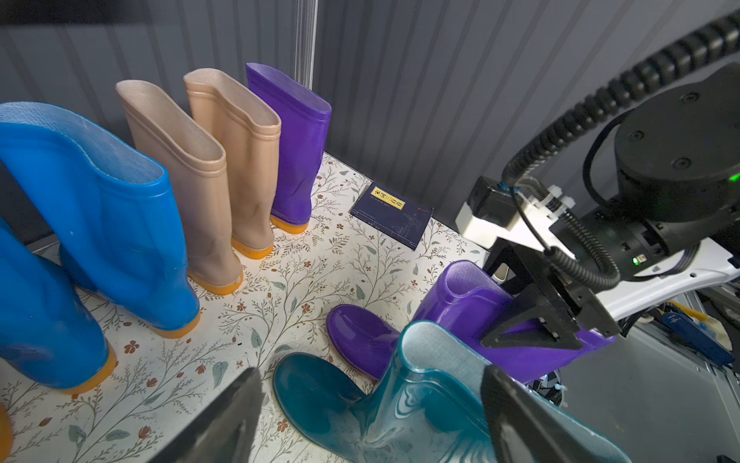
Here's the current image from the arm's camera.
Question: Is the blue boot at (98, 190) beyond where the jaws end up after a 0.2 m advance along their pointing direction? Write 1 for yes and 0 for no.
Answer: 0

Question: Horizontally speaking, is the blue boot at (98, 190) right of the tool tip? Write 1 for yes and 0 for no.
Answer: 0

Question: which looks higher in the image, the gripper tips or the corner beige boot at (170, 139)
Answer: The corner beige boot at (170, 139)

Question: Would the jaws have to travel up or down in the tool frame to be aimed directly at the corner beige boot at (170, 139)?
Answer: Up

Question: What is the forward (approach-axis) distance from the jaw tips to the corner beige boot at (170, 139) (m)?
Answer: Approx. 0.203 m

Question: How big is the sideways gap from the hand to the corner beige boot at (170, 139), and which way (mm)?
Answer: 195 mm to the left

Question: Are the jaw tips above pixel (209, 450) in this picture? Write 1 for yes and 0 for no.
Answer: 1

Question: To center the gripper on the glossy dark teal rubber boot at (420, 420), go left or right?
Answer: Right

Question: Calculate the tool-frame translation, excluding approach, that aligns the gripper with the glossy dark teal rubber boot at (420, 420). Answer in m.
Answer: 0.039 m to the right and 0.123 m down

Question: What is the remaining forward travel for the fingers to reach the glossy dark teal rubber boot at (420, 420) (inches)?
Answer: Approx. 2.1 in

